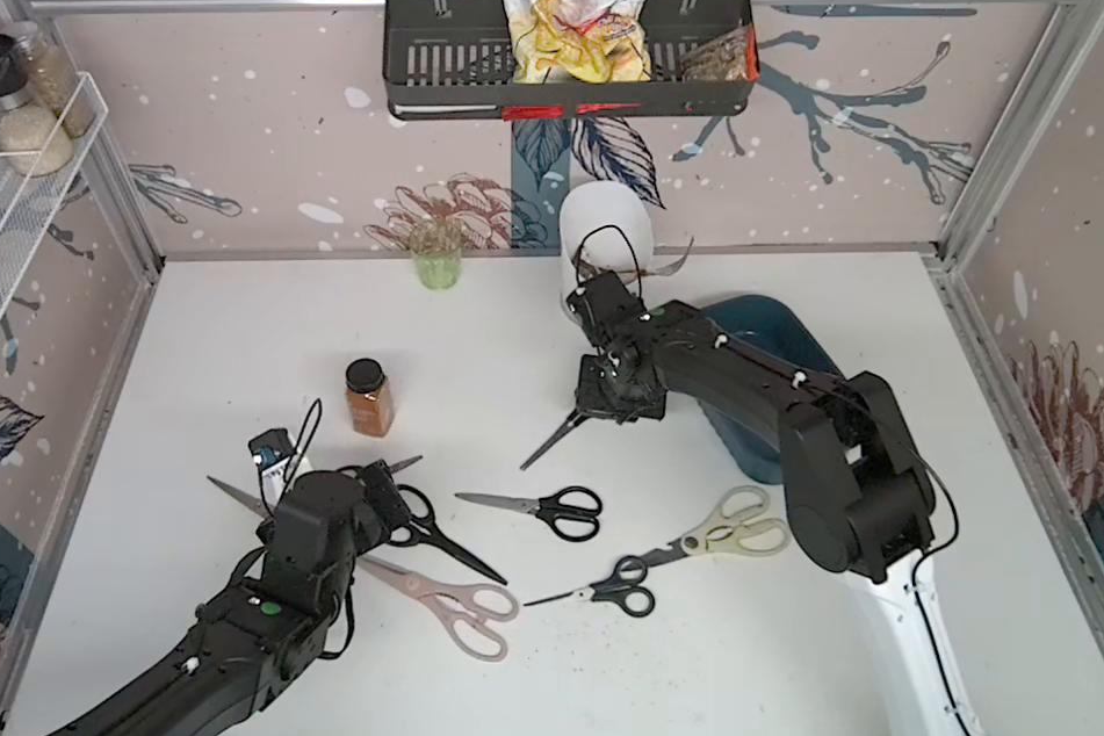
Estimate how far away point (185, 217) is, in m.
1.233
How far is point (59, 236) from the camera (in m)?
1.066
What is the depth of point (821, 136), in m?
1.161
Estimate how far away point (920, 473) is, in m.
0.627
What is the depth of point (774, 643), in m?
0.873
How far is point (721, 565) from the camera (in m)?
0.924
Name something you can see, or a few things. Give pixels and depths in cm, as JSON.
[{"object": "pink kitchen scissors", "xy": [468, 613], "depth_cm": 89.4}, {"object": "glass jar behind on shelf", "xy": [74, 106], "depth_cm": 88.2}, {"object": "green glass cup", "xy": [439, 260], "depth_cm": 112.9}, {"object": "black-lid spice jar on shelf", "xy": [31, 141], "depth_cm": 84.1}]
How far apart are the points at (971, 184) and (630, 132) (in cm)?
48.5
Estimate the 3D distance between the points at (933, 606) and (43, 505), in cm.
95.8
